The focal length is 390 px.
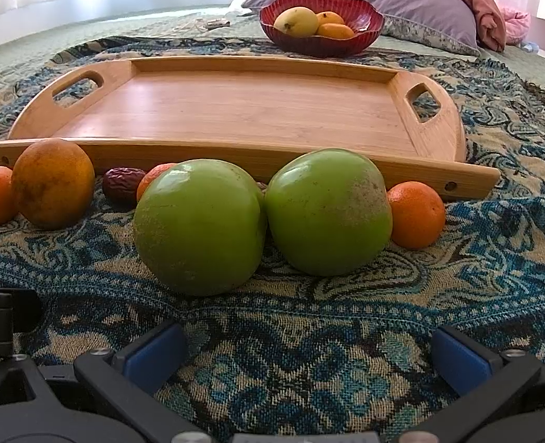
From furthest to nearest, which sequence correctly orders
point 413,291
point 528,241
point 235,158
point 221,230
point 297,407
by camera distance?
point 235,158 → point 528,241 → point 413,291 → point 221,230 → point 297,407

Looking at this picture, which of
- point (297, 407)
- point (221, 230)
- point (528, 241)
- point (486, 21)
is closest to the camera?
point (297, 407)

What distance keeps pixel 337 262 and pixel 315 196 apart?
2.9cm

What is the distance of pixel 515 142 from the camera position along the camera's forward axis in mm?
306

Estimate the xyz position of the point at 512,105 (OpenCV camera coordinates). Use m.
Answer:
(0.286, -0.145, 0.390)

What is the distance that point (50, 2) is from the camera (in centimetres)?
133.6

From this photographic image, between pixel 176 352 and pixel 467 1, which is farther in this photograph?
pixel 467 1

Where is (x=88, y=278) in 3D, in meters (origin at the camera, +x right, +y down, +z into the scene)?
(-0.087, 0.026, 0.167)

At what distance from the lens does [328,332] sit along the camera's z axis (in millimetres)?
146

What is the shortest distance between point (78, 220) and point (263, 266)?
0.111 metres

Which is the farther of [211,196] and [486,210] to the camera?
[486,210]

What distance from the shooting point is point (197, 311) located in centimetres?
15.7

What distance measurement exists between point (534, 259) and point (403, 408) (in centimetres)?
12.1

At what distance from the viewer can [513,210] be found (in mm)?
190

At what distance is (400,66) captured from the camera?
53.4cm

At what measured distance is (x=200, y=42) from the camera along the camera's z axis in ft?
2.026

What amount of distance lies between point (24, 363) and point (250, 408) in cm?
7.6

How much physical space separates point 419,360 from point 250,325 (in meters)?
0.068

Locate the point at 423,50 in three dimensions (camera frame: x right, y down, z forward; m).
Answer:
(0.327, -0.386, 0.760)

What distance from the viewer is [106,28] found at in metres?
1.086

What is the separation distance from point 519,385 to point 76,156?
218 millimetres

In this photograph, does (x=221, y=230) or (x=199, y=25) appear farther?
(x=199, y=25)

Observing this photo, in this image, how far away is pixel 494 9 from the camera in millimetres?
869
